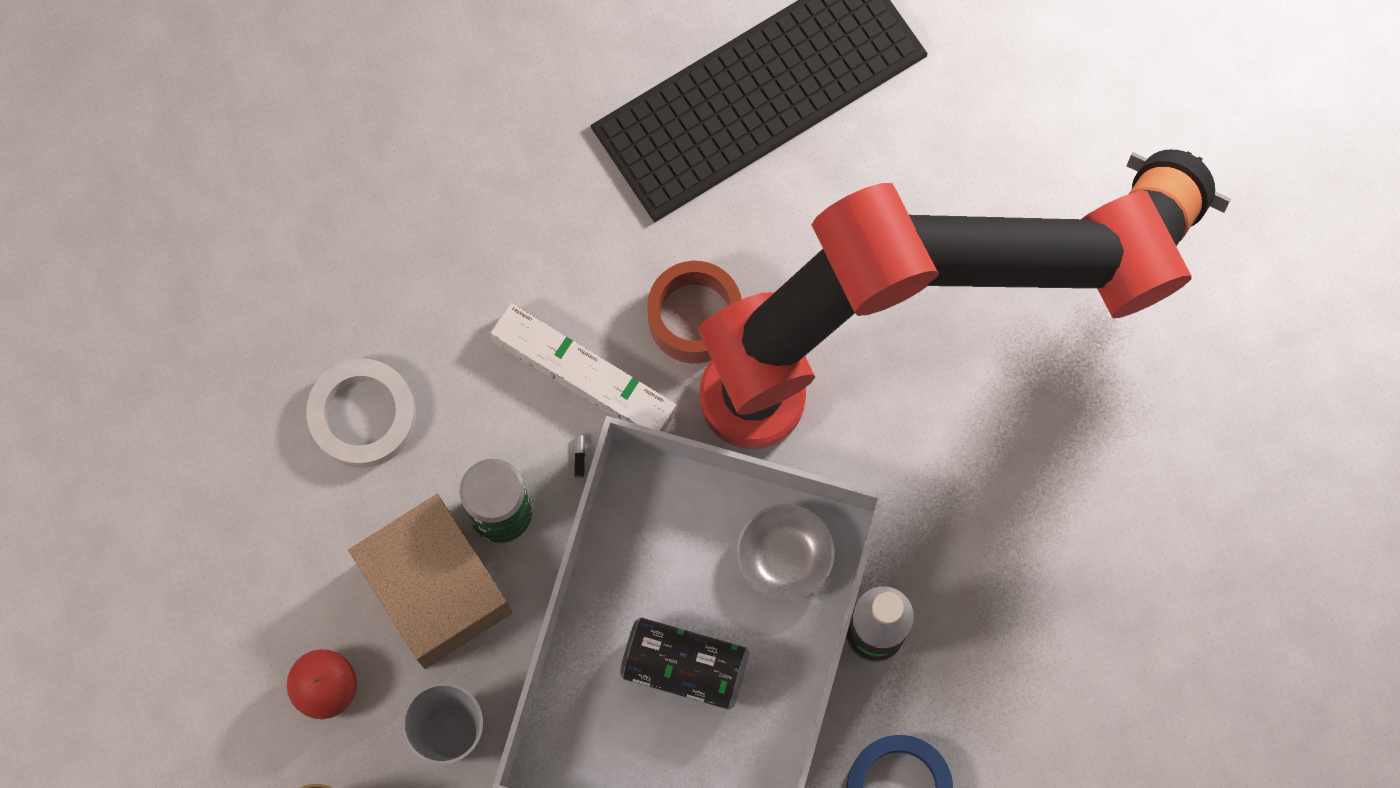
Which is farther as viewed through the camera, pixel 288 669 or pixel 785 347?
pixel 288 669

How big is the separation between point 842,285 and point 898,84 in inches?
20.70

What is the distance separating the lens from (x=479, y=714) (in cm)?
245.4

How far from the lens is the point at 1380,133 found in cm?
270.3

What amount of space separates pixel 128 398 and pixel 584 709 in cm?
59.4

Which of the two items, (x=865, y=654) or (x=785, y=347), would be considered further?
(x=865, y=654)

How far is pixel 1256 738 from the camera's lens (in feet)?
8.350

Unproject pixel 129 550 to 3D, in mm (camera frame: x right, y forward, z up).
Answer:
(-602, 2591, -165)

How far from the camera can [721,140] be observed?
8.800 ft

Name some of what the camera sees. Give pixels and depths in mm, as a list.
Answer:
- cup [442,723]: 2544 mm
- battery [579,456]: 2605 mm

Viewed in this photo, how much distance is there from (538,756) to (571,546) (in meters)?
0.222

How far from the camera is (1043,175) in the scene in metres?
2.691

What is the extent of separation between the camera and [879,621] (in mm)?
2397

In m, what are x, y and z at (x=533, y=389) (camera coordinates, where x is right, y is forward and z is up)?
(-0.179, 2.633, 0.005)

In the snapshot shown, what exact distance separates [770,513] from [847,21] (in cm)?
56.2

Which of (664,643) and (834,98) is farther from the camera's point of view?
(834,98)

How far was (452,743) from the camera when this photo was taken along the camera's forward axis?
8.331 feet

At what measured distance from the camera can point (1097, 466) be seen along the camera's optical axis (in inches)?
102.89
